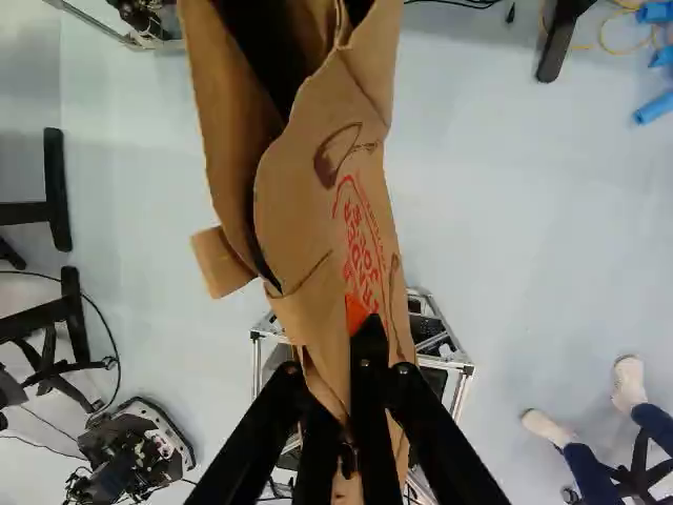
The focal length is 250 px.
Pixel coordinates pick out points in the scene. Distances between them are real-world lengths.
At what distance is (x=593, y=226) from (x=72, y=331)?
102.34 inches

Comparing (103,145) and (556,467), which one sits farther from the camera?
(556,467)

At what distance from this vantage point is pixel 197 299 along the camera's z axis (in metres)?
1.266

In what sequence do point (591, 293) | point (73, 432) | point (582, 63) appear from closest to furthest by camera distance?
point (582, 63) < point (591, 293) < point (73, 432)

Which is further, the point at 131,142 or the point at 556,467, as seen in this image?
the point at 556,467

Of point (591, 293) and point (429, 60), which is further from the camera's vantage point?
point (591, 293)

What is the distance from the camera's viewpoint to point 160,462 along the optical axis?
1.344 m

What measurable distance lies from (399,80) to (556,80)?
1.894 feet

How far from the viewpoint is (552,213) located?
3.296ft

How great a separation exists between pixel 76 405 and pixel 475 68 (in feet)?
9.174

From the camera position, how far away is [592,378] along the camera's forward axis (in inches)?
45.25

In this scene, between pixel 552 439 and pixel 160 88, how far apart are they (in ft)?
7.663

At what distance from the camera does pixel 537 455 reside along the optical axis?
50.74 inches

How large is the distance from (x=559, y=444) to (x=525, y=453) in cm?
24.9

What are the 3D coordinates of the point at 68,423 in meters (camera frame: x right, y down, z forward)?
(-1.827, 1.066, 1.574)

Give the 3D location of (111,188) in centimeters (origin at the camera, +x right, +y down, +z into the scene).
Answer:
(-109.8, -34.4, 116.2)

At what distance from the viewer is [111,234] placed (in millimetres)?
1219

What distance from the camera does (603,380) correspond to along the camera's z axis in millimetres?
1144

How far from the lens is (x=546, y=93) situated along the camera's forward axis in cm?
91.1

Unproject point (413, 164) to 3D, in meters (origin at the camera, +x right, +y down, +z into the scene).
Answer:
(0.276, -0.396, 1.020)

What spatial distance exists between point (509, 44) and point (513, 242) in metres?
0.734

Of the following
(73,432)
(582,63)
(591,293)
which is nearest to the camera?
(582,63)

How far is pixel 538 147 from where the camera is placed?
3.136 feet
